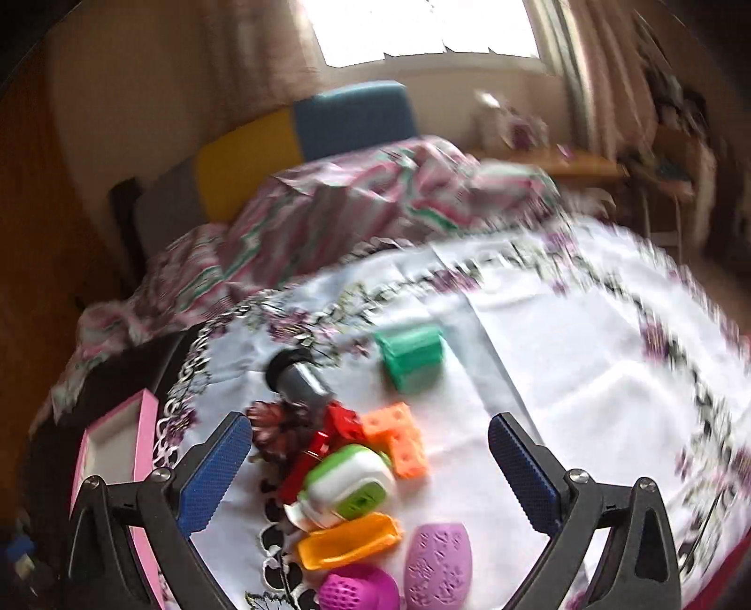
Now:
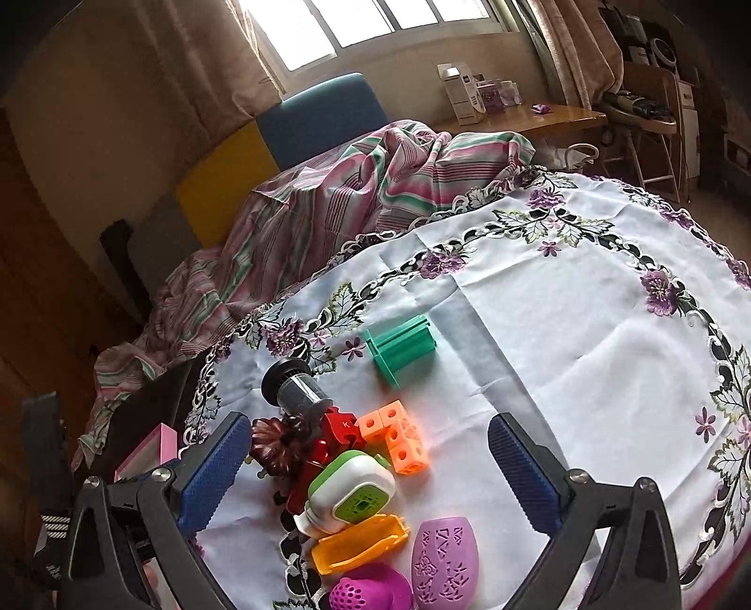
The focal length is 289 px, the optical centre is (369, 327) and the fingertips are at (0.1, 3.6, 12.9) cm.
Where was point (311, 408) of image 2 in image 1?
[313, 399]
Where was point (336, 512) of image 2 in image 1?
[335, 506]
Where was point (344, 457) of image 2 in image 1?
[347, 451]
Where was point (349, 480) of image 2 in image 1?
[352, 475]
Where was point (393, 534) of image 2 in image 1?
[389, 534]
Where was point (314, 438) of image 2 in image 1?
[314, 428]
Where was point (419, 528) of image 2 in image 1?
[416, 531]
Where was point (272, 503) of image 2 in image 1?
[257, 490]
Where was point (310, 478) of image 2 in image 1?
[306, 469]
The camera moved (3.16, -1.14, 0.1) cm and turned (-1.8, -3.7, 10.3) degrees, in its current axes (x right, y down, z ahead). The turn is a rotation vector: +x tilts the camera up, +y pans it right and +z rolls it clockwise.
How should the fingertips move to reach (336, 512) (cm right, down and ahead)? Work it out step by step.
Match in image 1: (335, 506)
Lens distortion: too large to triangulate
Depth: about 16.5 cm
Right of the camera: about -2.2 cm
Down from the camera: about 12.4 cm
From the fingertips = (right, down, depth) - fingertips = (-2.2, 12.4, 16.5) - (0.1, 3.6, 12.9) = (-2.3, 8.8, 3.6) cm
Between the fingers? no
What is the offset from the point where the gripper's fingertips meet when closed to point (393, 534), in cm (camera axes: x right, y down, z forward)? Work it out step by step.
Match in image 1: (389, 534)
Lens distortion: too large to triangulate
Depth: about 16.8 cm
Right of the camera: about 1.7 cm
Down from the camera: about 14.8 cm
From the fingertips = (right, down, depth) - fingertips = (1.7, 14.8, 16.8) - (0.1, 3.6, 12.9) = (1.6, 11.2, 3.9) cm
Between the fingers? no
